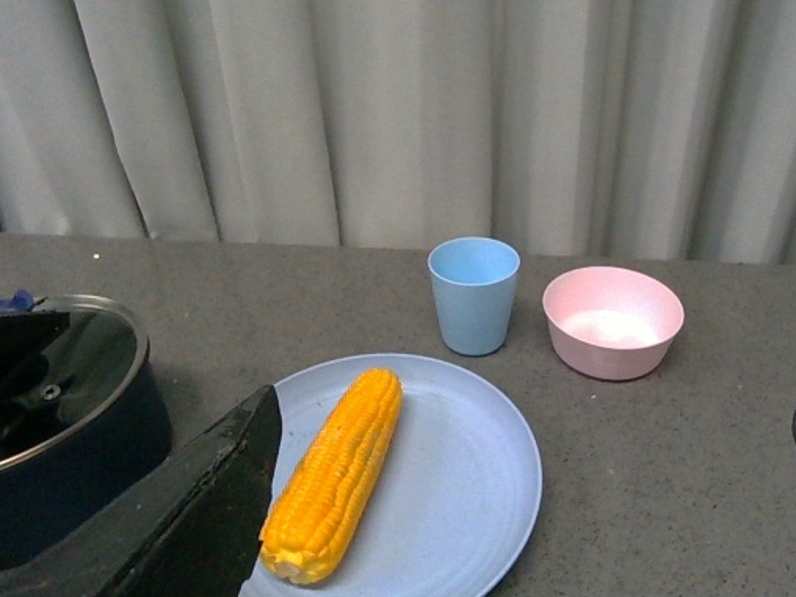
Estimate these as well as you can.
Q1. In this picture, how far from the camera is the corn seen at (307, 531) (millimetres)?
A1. ~341 mm.

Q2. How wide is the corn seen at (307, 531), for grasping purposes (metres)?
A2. ~0.046 m.

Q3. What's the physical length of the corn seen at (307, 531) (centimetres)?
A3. ~15.7 cm.

